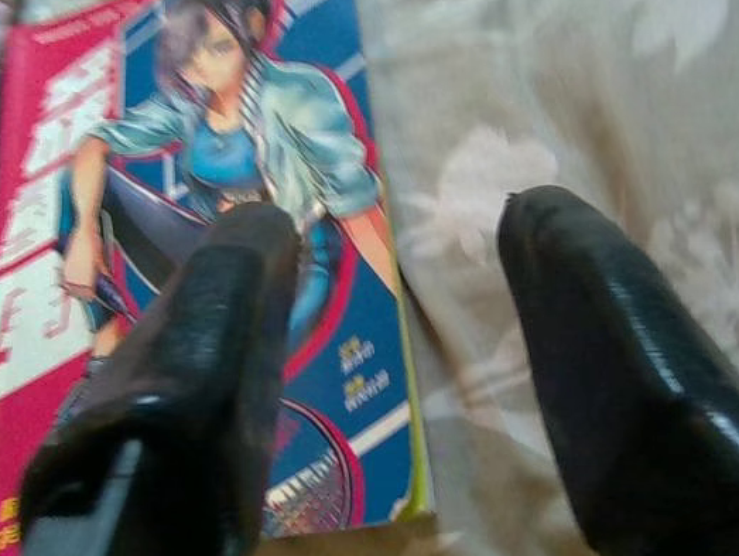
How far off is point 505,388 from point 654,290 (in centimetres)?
10.5

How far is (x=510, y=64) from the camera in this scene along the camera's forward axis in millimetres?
197

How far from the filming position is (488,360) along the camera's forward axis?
0.167 metres

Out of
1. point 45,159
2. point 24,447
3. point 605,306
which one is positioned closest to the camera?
point 605,306

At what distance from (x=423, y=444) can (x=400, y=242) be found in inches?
2.52

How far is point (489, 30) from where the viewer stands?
204 mm

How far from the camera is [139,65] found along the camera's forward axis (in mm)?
237

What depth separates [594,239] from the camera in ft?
0.238

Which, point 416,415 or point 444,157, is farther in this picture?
point 444,157

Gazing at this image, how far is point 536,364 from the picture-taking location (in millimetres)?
85

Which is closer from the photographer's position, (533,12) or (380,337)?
(380,337)

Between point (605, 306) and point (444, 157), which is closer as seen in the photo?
point (605, 306)

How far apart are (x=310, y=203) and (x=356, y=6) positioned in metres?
0.086

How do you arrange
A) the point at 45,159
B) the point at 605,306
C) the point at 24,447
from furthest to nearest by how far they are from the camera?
the point at 45,159, the point at 24,447, the point at 605,306

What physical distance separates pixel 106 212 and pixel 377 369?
0.121 m

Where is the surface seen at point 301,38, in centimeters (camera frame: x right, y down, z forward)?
(-2.6, -9.1, 21.9)

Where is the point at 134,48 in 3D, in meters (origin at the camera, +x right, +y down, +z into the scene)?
(-0.098, -0.096, 0.241)

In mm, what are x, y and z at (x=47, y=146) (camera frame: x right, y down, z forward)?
(-129, -53, 232)

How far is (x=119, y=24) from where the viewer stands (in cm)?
24.8

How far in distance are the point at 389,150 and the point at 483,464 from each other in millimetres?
108

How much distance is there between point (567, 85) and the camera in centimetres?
18.8

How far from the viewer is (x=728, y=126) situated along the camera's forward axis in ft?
0.553

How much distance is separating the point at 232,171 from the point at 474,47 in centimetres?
9.8
